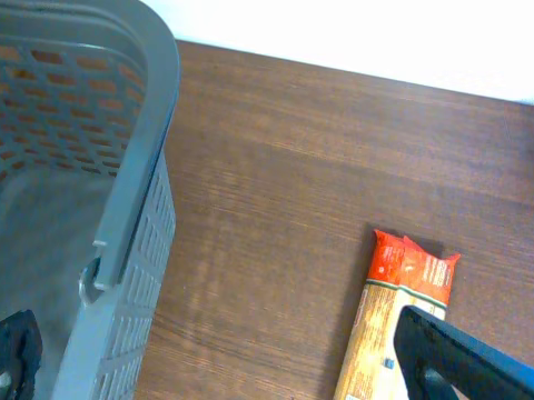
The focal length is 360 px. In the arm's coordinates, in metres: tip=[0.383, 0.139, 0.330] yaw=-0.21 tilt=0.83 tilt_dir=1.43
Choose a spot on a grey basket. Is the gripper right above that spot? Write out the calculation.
Grey basket: pixel (20, 89)
Where the gripper would land: (241, 339)
Offset right in the picture ~ -0.188 m
Offset up in the picture ~ 0.202 m
Picture right, in the arm's axes = (cos(yaw), sin(yaw)) = (cos(-0.21), sin(-0.21)) = (0.978, -0.208)
Picture up, in the arm's axes = (-sin(yaw), cos(yaw)) = (0.208, 0.978)
Move = offset right * picture right + offset up * picture up = -0.188 * (0.978, -0.208) + 0.202 * (0.208, 0.978) = (-0.142, 0.237) m
Goal = tip + move = (0.383, 0.139) + (-0.142, 0.237) = (0.241, 0.376) m
Length of the move = sqrt((-0.142)**2 + 0.237**2) = 0.276 m
Lined up (within 0.02 m)? 0.276 >= 0.02, so no
